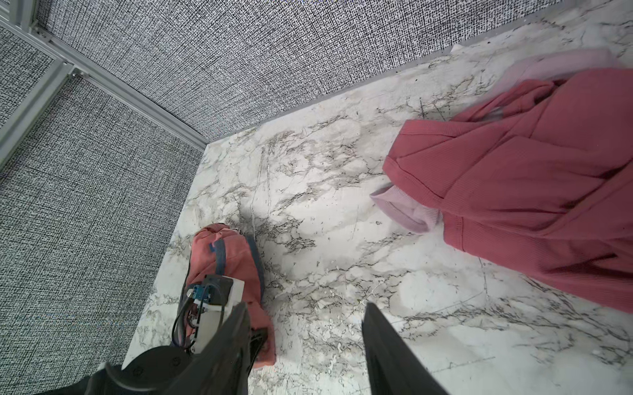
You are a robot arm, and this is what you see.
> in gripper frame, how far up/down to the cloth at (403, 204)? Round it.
You'd move 2 inches down.
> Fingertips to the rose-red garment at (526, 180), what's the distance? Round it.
It's 8 inches.
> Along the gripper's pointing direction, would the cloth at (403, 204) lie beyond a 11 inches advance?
no
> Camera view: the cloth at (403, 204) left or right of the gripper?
Right.
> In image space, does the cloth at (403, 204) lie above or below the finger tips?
The cloth at (403, 204) appears above the finger tips in the frame.
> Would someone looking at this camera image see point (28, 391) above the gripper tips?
No.
